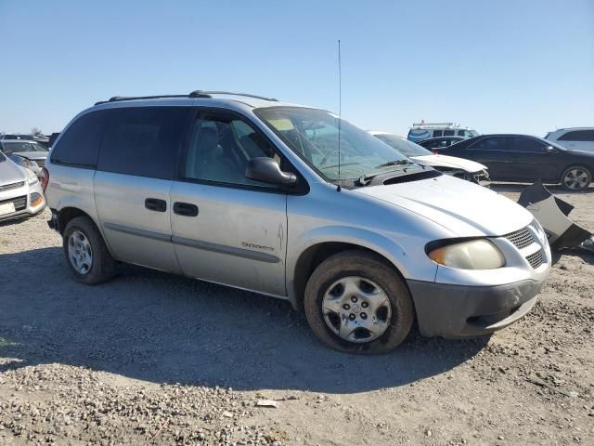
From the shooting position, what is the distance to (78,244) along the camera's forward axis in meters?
4.93

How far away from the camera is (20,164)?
352 inches

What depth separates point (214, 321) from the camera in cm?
398

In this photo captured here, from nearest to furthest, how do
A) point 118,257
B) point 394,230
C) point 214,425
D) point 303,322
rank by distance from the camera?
point 214,425 < point 394,230 < point 303,322 < point 118,257

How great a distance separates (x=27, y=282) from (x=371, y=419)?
13.7 ft

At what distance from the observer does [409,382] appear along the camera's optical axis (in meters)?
3.01

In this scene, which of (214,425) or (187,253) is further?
(187,253)

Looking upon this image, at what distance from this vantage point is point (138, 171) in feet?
14.0

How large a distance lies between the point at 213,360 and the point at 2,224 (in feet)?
21.9

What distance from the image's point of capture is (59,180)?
493cm

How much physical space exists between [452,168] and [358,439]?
6920 millimetres

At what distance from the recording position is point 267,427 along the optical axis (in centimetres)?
255

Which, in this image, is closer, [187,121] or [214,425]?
[214,425]

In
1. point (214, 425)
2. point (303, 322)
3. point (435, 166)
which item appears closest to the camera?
point (214, 425)

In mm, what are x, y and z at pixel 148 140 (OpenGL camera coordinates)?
(-1390, 766, -4320)

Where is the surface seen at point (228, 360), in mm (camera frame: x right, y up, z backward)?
(-488, -980, -3316)

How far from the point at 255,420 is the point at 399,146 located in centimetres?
768

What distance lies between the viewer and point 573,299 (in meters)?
4.29

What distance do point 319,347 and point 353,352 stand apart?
11.1 inches

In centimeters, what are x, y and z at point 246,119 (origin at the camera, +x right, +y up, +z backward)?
(-41, 84, -378)

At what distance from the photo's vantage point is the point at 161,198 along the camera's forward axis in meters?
4.06

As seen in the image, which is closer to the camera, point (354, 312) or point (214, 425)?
point (214, 425)

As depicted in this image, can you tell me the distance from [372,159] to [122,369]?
257 centimetres
